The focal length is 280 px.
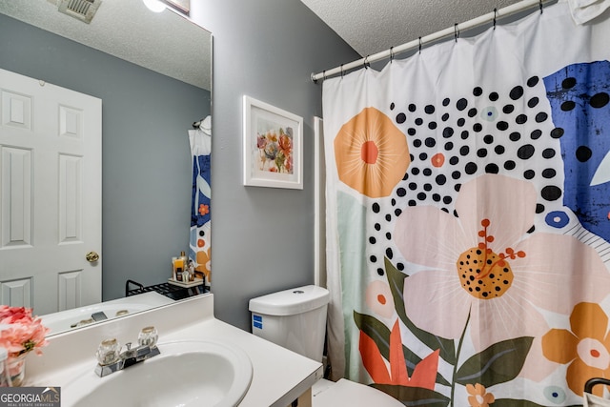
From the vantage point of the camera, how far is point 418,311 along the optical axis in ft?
4.29

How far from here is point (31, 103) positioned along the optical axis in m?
0.70

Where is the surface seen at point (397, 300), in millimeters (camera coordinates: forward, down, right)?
(1367, 481, 460)

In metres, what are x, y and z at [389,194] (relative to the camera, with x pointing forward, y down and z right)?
(1.39, -0.04, 0.43)

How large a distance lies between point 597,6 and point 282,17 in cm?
125

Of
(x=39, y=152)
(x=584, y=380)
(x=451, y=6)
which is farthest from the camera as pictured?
(x=451, y=6)

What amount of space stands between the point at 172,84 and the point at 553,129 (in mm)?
1431

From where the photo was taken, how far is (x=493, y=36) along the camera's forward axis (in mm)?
1156

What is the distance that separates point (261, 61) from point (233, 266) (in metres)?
0.95

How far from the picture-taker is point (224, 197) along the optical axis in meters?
1.14

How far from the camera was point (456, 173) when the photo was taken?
123 centimetres

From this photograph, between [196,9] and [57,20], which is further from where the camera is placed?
[196,9]

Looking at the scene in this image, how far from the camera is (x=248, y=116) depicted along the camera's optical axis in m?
1.21

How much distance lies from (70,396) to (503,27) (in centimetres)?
185

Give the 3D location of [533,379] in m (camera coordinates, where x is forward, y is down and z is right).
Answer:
(1.09, 0.69, 0.90)

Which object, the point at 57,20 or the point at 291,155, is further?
the point at 291,155

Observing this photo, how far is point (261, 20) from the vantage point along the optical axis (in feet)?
4.31

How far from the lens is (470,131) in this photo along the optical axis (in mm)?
1202

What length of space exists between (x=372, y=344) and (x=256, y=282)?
70 cm

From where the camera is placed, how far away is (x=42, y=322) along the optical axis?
0.72m

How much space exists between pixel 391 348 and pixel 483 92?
4.12 ft

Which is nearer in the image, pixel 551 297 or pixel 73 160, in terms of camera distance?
pixel 73 160

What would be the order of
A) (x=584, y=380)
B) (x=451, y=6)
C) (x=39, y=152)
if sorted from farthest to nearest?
(x=451, y=6), (x=584, y=380), (x=39, y=152)
